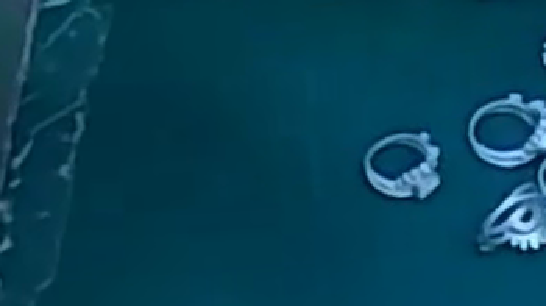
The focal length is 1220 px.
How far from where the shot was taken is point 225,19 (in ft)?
1.29

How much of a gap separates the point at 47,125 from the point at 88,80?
0.02 metres

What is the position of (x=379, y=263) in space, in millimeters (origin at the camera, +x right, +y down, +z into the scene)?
(30, 31, 338)

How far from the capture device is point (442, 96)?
0.36 metres

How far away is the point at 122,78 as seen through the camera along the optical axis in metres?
0.38

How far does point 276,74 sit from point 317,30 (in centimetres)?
2.0

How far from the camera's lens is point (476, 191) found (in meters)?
0.35

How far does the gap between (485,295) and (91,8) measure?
15.8cm

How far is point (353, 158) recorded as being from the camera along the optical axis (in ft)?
1.17

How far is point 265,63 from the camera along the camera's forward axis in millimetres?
384

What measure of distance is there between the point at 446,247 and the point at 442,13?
0.277ft

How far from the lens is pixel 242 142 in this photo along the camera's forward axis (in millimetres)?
366

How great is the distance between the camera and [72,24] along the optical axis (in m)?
0.39

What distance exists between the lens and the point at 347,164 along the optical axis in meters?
0.35

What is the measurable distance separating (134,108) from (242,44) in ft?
0.13

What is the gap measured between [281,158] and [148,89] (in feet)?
0.16

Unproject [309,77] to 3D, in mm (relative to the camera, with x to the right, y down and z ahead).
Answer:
(11, -23, 377)

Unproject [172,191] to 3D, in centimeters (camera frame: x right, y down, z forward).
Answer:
(-2.9, 1.1, 35.7)
